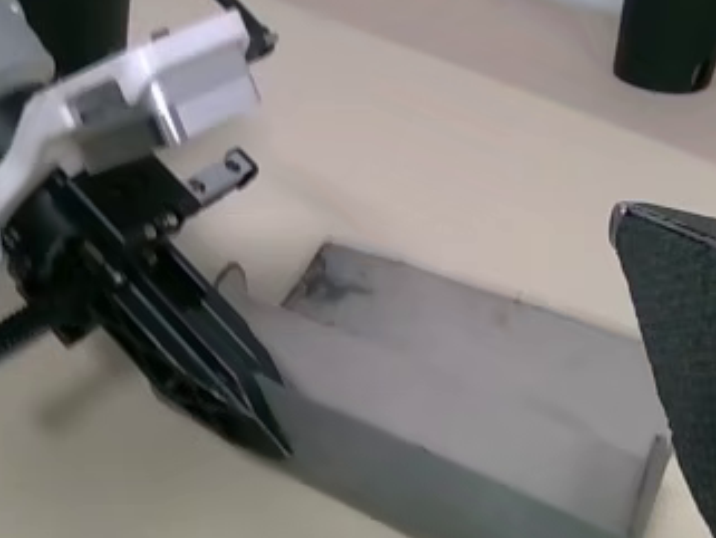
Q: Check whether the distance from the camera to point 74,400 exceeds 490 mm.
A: No.
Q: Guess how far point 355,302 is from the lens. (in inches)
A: 14.5 in.
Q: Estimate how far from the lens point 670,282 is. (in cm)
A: 9.7 cm.
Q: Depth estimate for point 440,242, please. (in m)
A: 0.413 m.
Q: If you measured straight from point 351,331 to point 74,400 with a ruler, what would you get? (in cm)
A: 10.9 cm.
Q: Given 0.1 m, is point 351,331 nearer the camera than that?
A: No.
